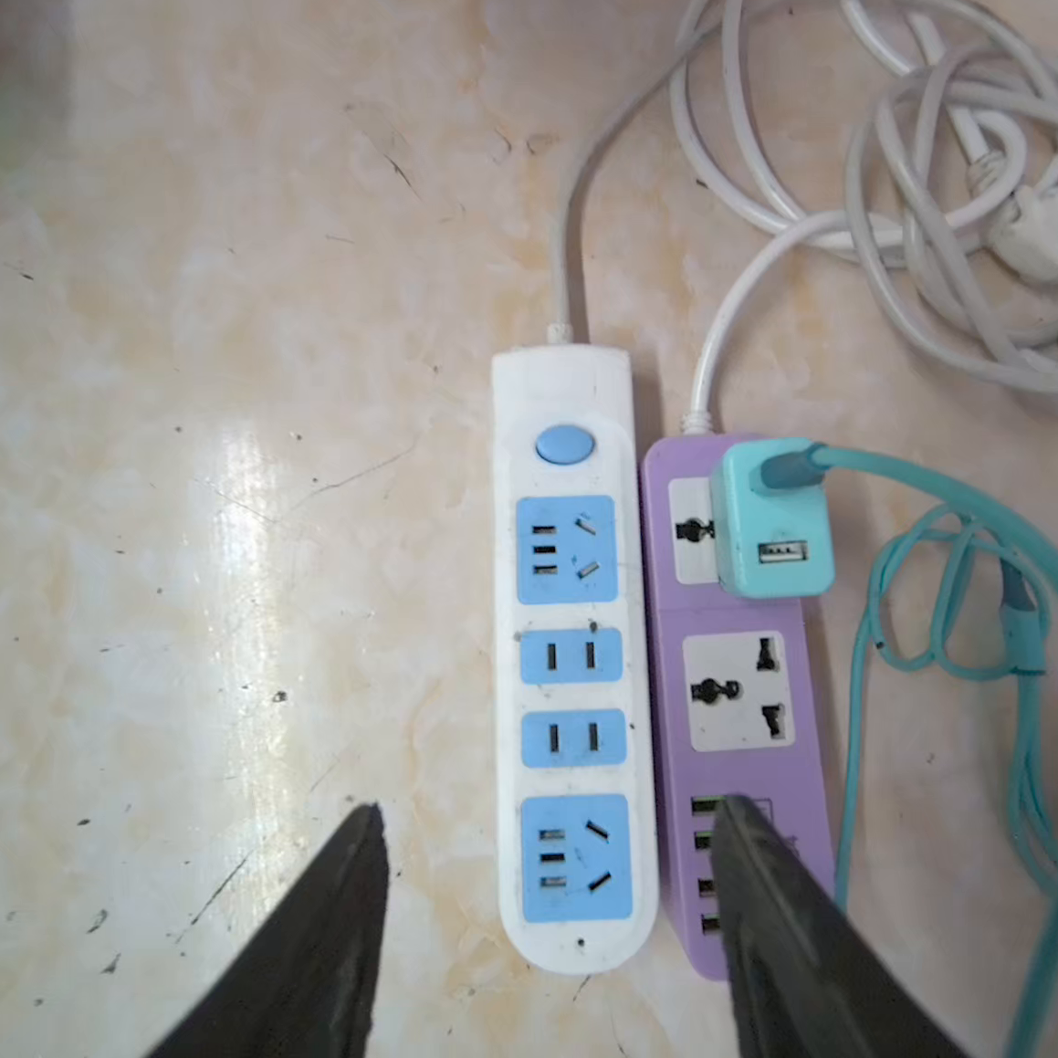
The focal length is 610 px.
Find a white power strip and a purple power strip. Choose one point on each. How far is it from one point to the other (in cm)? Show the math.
White power strip: at (576, 839), depth: about 19.2 cm
Purple power strip: at (734, 713), depth: about 19.9 cm
Difference across the image: about 6.2 cm
Depth difference = 19.9 - 19.2 = 0.7 cm
Straight-line distance = sqrt(difference across the image^2 + depth difference^2) = sqrt(6.2^2 + 0.7^2) = 6.2 cm
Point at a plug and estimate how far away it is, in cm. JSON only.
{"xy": [770, 504], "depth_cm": 16.5}
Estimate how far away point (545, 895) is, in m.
0.19
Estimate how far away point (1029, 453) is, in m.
0.25
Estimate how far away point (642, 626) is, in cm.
20.6
